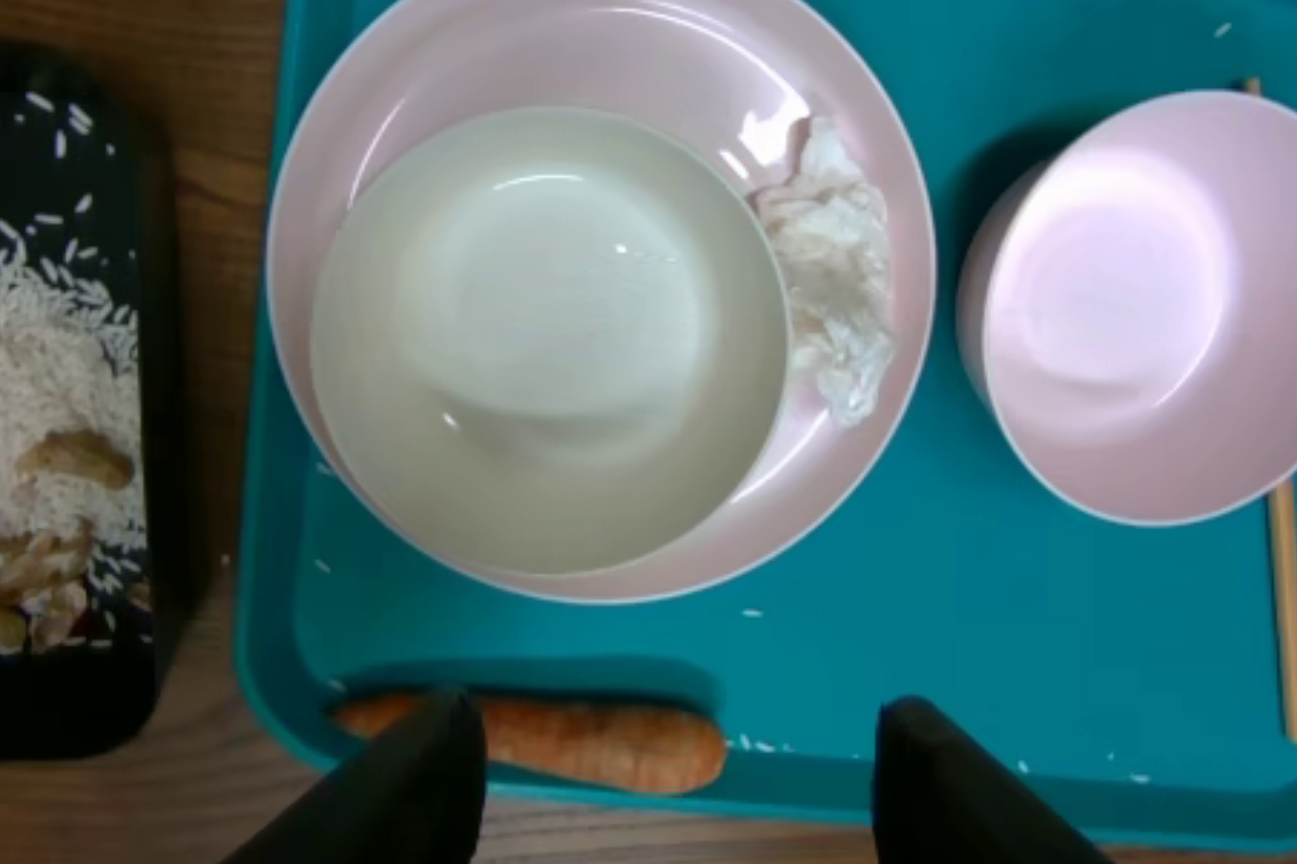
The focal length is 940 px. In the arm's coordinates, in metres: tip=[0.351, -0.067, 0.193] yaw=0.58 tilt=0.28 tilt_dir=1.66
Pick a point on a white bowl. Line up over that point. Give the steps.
White bowl: at (549, 317)
Going straight down, the gripper lands at: (593, 385)
Error right in the picture: about -0.013 m
Error up in the picture: about 0.020 m
Picture right, in the arm's axes = (cos(yaw), sin(yaw)) = (cos(0.58), sin(0.58)) = (0.836, 0.548)
Picture up, in the arm's axes = (-sin(yaw), cos(yaw)) = (-0.548, 0.836)
Move = error right * picture right + error up * picture up = -0.013 * (0.836, 0.548) + 0.020 * (-0.548, 0.836) = (-0.022, 0.010) m
Target = tip + move = (0.351, -0.067) + (-0.022, 0.010) = (0.329, -0.057) m
Distance to move = sqrt((-0.022)^2 + 0.010^2) = 0.024 m
Lined up already (within 0.02 m)? 0.024 >= 0.02, so no
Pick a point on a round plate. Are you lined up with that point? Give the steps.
Round plate: at (618, 24)
Going straight down, the gripper lands at: (593, 385)
Error right in the picture: about 0.007 m
Error up in the picture: about 0.102 m
Picture right, in the arm's axes = (cos(yaw), sin(yaw)) = (cos(0.58), sin(0.58)) = (0.836, 0.548)
Picture up, in the arm's axes = (-sin(yaw), cos(yaw)) = (-0.548, 0.836)
Move = error right * picture right + error up * picture up = 0.007 * (0.836, 0.548) + 0.102 * (-0.548, 0.836) = (-0.050, 0.089) m
Target = tip + move = (0.351, -0.067) + (-0.050, 0.089) = (0.301, 0.022) m
Distance to move = sqrt((-0.050)^2 + 0.089^2) = 0.102 m
Lined up (within 0.02 m)? 0.102 >= 0.02, so no
